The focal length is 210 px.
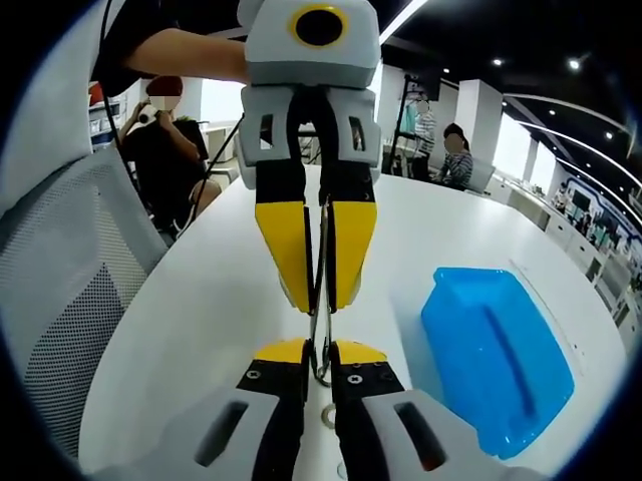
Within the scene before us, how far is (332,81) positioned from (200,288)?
207 millimetres

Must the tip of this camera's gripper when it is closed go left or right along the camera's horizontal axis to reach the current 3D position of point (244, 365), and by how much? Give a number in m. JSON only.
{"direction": "left", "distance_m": 0.061}

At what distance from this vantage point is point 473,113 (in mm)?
2552

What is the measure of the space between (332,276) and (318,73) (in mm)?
112

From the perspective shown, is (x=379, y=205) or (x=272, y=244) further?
(x=379, y=205)

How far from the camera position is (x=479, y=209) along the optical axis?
0.530 m

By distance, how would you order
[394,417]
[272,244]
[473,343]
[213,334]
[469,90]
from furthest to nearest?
[469,90]
[213,334]
[473,343]
[272,244]
[394,417]

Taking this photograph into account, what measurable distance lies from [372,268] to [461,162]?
1.984 m

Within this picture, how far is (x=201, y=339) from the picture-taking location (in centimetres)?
13.7

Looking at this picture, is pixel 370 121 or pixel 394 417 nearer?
pixel 394 417

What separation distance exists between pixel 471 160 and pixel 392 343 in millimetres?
2118

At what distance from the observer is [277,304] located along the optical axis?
0.599 feet

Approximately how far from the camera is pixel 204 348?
132 millimetres

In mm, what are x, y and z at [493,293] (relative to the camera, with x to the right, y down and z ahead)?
(195, 56, 180)

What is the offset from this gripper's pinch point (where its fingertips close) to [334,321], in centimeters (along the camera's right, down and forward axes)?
(0.6, 0.5, 4.9)

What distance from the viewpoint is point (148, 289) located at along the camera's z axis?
6.47 inches

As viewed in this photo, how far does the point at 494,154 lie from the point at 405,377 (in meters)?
4.693

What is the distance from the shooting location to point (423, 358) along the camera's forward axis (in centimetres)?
14.4

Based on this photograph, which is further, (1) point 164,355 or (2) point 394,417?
(1) point 164,355

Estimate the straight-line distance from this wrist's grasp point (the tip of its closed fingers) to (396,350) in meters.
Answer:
0.068

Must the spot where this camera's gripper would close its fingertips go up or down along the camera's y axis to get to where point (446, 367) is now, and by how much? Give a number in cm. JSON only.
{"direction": "down", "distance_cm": 3.5}

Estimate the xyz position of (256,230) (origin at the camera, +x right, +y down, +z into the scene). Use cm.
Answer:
(-9.1, -1.8, 28.2)

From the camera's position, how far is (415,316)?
0.603 ft

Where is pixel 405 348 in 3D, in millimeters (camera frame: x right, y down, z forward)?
(70, 88, 153)

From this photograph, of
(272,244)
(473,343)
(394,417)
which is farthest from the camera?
(473,343)

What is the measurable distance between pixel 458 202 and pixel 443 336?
54.3 cm

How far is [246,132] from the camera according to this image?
0.298ft
